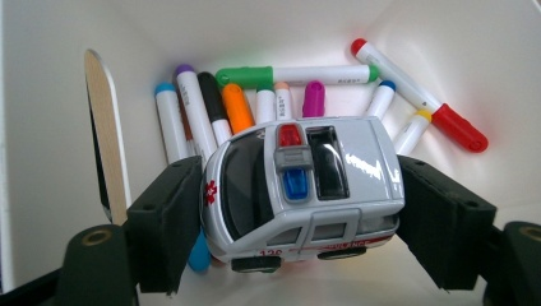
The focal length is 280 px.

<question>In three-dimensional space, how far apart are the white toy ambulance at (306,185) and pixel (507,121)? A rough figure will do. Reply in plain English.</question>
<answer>Close to 201 mm.</answer>
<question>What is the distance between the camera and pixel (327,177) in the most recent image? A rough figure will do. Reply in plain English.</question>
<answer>The camera is 80 mm from pixel (327,177) in the most recent image.</answer>
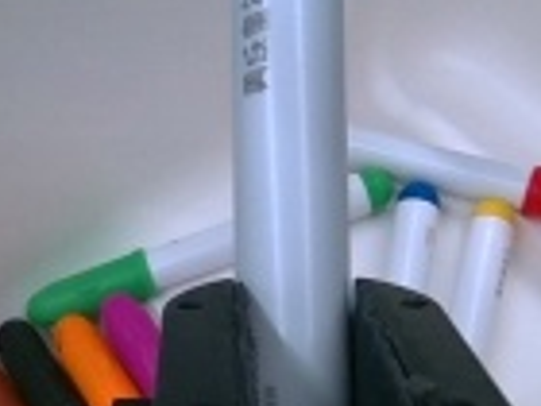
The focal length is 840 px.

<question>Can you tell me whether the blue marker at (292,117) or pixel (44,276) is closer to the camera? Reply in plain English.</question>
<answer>The blue marker at (292,117).</answer>
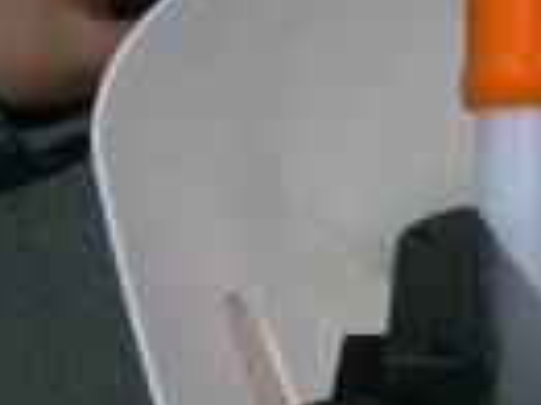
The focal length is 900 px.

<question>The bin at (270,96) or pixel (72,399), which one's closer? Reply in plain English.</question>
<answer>The bin at (270,96) is closest.</answer>
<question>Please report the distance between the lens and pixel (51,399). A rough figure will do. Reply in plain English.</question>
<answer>Looks like 1075 mm.</answer>
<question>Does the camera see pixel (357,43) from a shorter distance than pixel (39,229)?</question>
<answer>Yes</answer>
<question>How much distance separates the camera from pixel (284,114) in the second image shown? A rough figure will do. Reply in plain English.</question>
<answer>Looks like 103 mm.</answer>
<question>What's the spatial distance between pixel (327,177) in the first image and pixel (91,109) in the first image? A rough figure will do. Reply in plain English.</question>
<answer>The distance is about 96 mm.</answer>
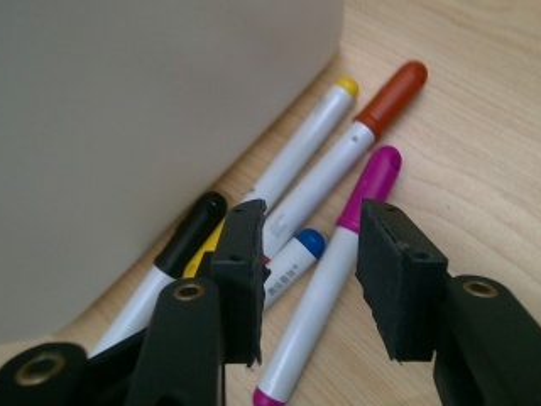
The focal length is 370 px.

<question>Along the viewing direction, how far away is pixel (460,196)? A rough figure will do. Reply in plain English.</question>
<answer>Pixel (460,196) sits about 175 mm away.</answer>
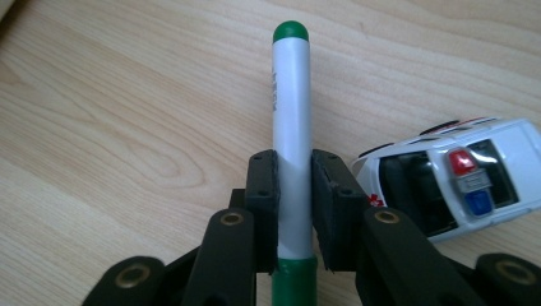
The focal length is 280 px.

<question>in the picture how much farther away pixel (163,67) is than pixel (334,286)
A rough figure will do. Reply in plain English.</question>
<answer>The gap is 23 mm.</answer>
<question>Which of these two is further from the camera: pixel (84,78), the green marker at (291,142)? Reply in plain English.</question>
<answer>Pixel (84,78) sits farther back.</answer>
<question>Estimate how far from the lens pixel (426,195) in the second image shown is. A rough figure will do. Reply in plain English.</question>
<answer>I'd estimate 290 mm.</answer>
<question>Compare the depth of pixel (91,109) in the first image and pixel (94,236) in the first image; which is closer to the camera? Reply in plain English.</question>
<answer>Pixel (94,236) in the first image is nearer the lens.</answer>
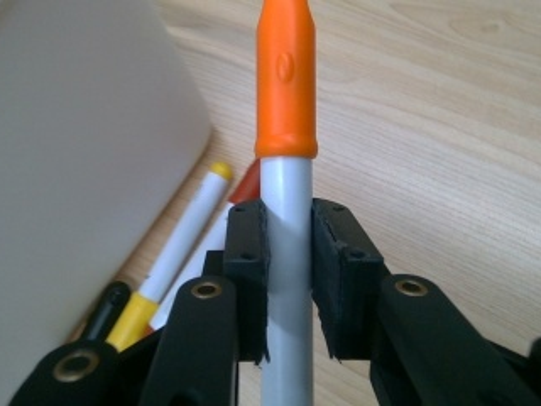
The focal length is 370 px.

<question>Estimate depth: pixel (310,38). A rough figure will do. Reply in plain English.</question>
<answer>Looks like 101 mm.</answer>
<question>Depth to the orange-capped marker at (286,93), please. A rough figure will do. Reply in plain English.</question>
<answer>Close to 98 mm.</answer>
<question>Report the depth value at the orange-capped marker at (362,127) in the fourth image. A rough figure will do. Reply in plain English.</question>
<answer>179 mm, roughly.</answer>
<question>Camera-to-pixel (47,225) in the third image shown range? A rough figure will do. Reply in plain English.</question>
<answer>It's about 1197 mm away.</answer>
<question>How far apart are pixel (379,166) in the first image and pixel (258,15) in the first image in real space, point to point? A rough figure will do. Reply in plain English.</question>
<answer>~150 mm</answer>
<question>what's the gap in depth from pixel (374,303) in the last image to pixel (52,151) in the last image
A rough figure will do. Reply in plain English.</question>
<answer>It's 55 mm deeper.</answer>
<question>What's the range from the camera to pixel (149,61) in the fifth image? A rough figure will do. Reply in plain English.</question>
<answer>Depth: 144 mm.</answer>
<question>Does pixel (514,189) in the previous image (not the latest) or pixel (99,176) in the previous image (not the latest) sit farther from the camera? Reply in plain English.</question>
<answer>Looks like pixel (99,176) in the previous image (not the latest).</answer>
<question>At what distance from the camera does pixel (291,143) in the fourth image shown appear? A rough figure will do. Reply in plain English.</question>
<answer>Its depth is about 188 mm.</answer>
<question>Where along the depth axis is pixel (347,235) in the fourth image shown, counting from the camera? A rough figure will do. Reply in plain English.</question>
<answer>Its depth is about 167 mm.</answer>
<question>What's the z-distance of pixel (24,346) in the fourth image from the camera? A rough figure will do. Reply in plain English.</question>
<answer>Around 195 mm.</answer>
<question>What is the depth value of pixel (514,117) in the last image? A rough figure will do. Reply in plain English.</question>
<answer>Roughly 208 mm.</answer>
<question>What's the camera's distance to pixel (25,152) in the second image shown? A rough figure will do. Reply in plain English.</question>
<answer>253 mm.</answer>
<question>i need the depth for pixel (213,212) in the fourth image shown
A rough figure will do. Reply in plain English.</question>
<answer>That's 183 mm.</answer>
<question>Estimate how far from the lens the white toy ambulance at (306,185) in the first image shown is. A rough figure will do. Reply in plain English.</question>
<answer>Maybe 76 mm.</answer>
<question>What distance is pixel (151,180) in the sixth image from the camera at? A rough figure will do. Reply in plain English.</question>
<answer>About 192 mm from the camera.</answer>
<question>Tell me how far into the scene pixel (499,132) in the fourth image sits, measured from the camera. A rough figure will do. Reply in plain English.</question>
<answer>That's 180 mm.</answer>
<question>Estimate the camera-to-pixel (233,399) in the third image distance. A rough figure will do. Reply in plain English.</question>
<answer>The depth is 177 mm.</answer>
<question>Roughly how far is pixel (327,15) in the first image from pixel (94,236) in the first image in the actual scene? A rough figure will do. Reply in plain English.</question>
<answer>Estimated: 207 mm.</answer>
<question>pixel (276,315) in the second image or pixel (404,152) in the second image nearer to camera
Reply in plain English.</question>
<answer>That's pixel (276,315) in the second image.</answer>
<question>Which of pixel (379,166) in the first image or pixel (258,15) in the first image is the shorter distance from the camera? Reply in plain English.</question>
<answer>Going with pixel (379,166) in the first image.</answer>
